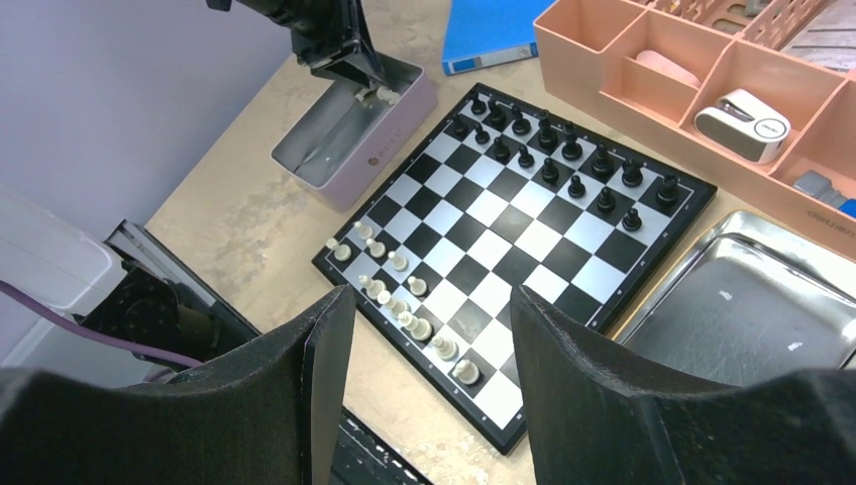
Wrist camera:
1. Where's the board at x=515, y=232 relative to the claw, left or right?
right
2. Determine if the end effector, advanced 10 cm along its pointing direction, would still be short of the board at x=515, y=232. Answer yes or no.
yes
